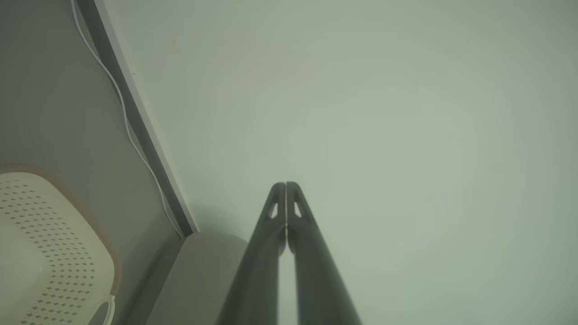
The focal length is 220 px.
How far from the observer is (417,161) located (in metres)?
0.684

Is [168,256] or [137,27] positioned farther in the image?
[168,256]

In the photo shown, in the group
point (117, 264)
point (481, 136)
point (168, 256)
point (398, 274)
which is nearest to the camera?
point (117, 264)

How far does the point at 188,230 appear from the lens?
0.896m

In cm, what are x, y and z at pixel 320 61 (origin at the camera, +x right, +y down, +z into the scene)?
(7.2, -28.3, 54.8)

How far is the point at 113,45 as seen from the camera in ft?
1.748

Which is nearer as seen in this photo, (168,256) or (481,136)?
(481,136)

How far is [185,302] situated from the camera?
0.555m

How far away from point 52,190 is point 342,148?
2.103ft

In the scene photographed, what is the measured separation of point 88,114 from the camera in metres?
0.514

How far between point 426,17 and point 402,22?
5.5cm

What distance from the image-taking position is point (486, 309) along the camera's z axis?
3.665 ft

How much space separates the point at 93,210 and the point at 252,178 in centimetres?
43.2

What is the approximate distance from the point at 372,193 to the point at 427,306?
855 mm

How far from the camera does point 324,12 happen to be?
1.620 ft

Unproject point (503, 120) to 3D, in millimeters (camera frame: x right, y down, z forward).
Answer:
(594, -150, 595)

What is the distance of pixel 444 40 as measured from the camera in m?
0.505

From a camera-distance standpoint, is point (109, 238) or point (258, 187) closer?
point (109, 238)

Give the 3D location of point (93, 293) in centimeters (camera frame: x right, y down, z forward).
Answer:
(-36.8, 22.2, 38.2)

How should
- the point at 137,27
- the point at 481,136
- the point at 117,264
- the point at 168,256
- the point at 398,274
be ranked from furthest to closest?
the point at 398,274, the point at 168,256, the point at 481,136, the point at 137,27, the point at 117,264

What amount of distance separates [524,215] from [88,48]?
1449 millimetres

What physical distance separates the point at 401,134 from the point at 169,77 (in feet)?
2.206

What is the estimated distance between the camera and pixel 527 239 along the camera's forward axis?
2.699 ft
